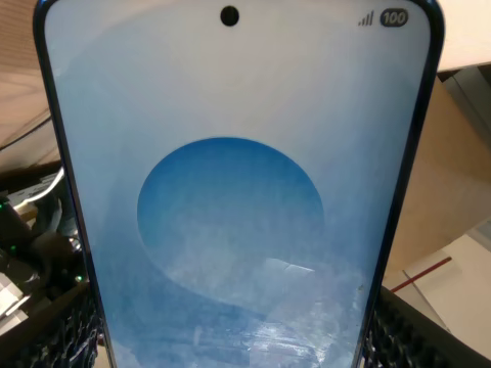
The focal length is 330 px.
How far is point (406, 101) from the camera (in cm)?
6.5
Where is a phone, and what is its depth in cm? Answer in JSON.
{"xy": [238, 105], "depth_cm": 6.7}
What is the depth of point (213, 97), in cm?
6.6
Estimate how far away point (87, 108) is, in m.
0.068
